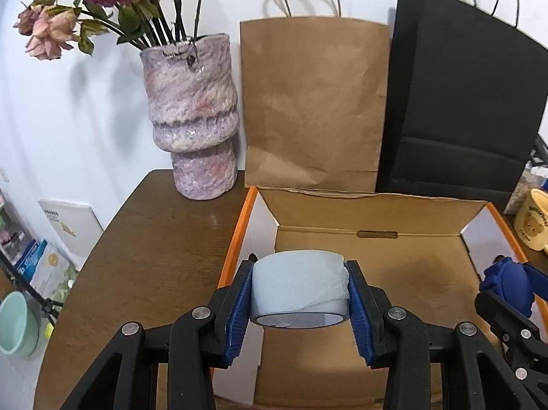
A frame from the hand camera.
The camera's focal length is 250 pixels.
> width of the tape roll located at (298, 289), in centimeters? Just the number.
3.9
